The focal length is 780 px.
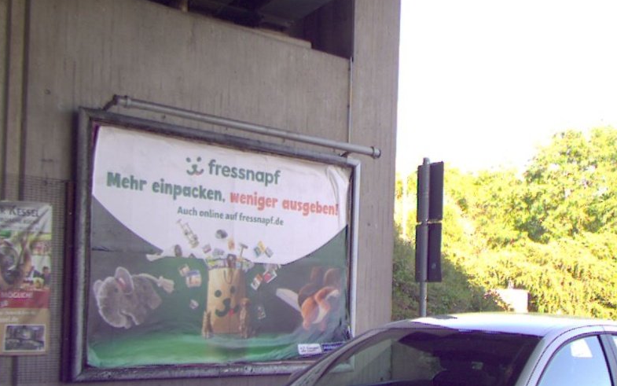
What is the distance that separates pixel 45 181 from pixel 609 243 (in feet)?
148

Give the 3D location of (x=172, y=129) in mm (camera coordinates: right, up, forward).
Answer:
(-1512, 666, 8875)

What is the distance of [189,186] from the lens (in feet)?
29.4

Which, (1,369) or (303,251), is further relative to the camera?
(303,251)

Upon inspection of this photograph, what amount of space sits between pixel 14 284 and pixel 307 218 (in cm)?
375

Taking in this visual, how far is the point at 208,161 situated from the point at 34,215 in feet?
6.84

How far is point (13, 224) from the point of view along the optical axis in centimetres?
778

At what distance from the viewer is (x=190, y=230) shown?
29.0 feet

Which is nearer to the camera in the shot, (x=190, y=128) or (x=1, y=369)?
(x=1, y=369)

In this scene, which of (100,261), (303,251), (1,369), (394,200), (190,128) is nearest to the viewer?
(1,369)

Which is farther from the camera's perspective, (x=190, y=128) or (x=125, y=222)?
(x=190, y=128)

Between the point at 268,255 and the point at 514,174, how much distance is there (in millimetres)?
58814

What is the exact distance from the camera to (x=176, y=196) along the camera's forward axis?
29.0ft

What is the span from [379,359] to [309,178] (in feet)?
19.7

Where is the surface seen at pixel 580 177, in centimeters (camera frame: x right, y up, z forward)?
(2229, 118, 6426)

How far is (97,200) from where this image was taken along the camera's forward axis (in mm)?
8209

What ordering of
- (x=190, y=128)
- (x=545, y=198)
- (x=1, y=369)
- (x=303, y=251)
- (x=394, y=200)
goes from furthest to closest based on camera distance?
(x=545, y=198) → (x=394, y=200) → (x=303, y=251) → (x=190, y=128) → (x=1, y=369)

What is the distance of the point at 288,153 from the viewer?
32.2ft

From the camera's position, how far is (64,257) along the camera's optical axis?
8.06 metres

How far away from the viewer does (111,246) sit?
8250mm

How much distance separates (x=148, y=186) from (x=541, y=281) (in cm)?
4120

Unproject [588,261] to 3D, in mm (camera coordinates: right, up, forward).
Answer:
(16629, -3921, 46071)

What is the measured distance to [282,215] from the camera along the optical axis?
976 centimetres
